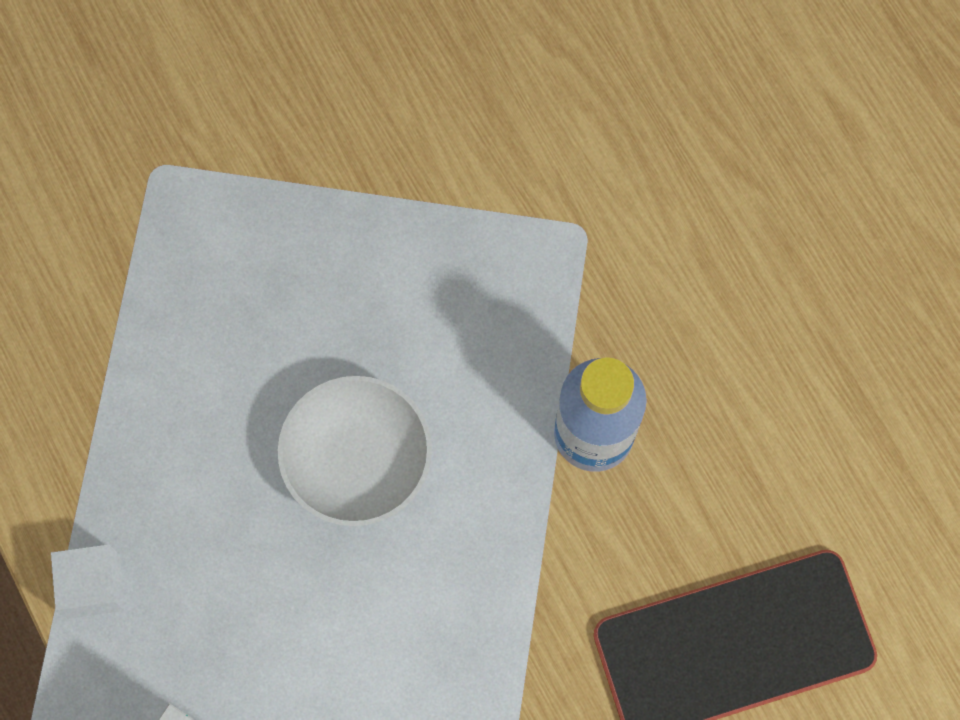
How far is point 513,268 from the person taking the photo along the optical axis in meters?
1.183

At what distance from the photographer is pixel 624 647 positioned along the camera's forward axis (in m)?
1.107

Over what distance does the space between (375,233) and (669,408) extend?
0.721ft

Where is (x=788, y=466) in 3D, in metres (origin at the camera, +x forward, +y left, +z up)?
(1.148, -0.192, -0.066)

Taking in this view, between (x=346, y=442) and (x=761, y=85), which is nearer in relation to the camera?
(x=346, y=442)

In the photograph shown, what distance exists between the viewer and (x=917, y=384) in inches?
45.79

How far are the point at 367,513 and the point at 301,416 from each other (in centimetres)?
7.3

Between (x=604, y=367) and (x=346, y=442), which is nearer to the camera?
(x=604, y=367)

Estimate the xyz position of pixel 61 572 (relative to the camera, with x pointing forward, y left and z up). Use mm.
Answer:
(1090, 248, -126)

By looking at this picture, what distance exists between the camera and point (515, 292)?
1178 millimetres

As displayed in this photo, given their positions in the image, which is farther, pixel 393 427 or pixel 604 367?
pixel 393 427

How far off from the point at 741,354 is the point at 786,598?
0.158 meters

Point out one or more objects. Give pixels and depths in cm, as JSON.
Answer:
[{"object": "phone", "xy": [737, 642], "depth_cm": 110.8}]

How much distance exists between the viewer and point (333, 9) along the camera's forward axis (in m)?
1.234

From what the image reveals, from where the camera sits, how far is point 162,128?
1209mm

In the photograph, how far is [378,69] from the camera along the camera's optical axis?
1222mm

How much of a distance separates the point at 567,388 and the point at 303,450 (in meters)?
0.178

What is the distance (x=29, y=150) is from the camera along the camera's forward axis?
1203 millimetres
